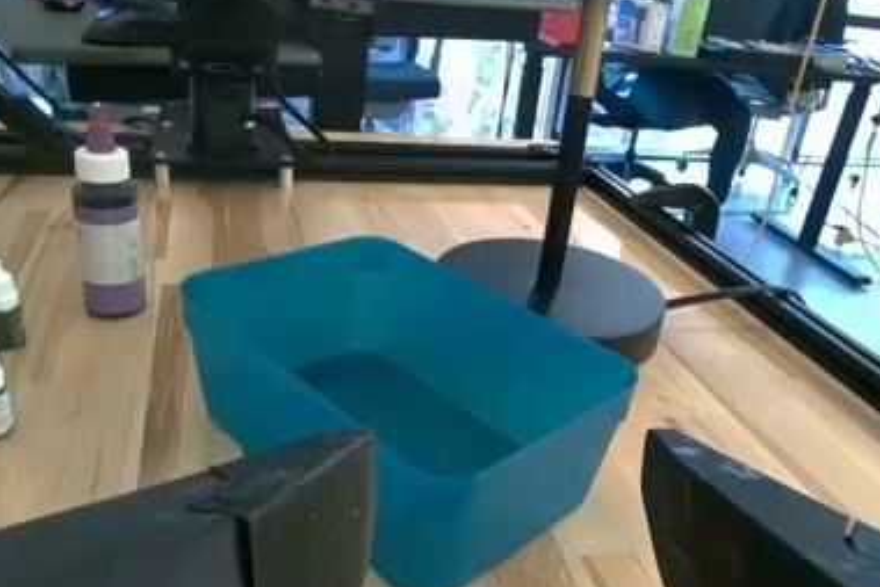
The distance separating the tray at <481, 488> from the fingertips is 139 millimeters.
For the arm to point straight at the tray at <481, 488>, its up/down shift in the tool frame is 77 millimeters down.
